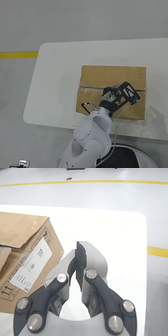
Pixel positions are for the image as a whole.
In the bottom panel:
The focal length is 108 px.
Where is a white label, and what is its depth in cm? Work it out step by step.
Location: (33, 263)
Opposite edges: (17, 287), (49, 247)
Apparent size = sqrt((49 - 17)**2 + (287 - 247)**2) = 51 px
True size ~ 12.9 cm
Distance from the camera = focal length * true size / apparent size = 108 * 12.9 / 51 = 27.3 cm
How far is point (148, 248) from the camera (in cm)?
104.9
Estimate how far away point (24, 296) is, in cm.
26.4
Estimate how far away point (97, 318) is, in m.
0.06
